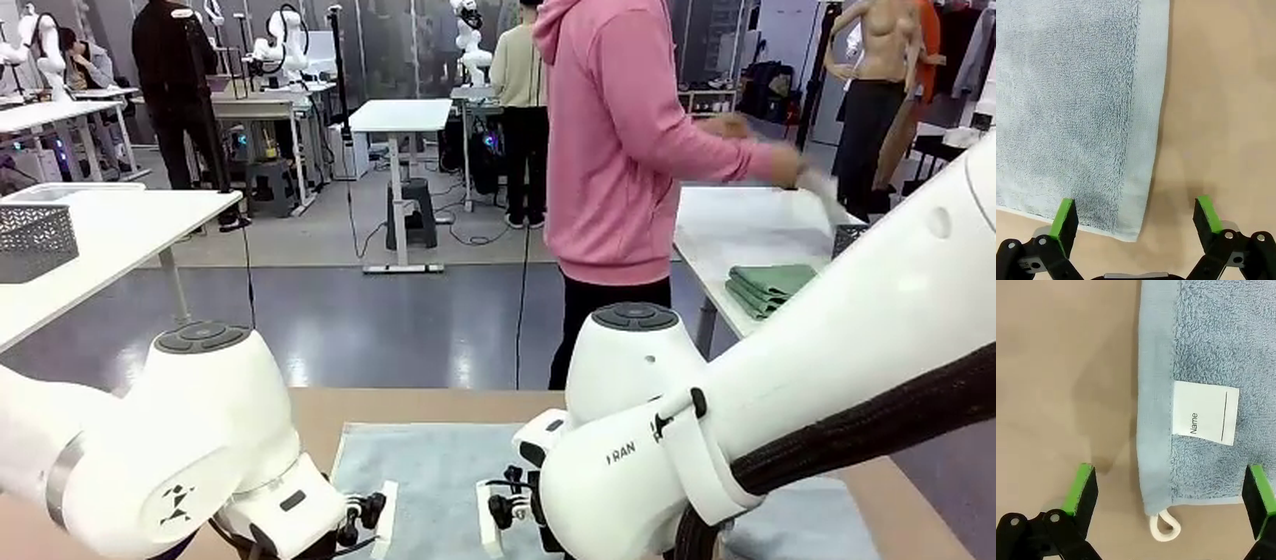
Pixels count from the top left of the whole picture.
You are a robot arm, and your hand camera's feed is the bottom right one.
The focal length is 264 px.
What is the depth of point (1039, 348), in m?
0.127
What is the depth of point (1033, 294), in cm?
11.7
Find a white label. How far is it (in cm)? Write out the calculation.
Position in the image: (1205, 414)
Opposite edges: (1173, 409), (1236, 416)
Apparent span = √((1236 − 1173)² + (416 − 409)²) = 63 px
True span ≈ 3.4 cm
Distance = focal length × true span / apparent span = 264 × 3.4 / 63 = 14.2 cm
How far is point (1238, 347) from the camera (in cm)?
13.2
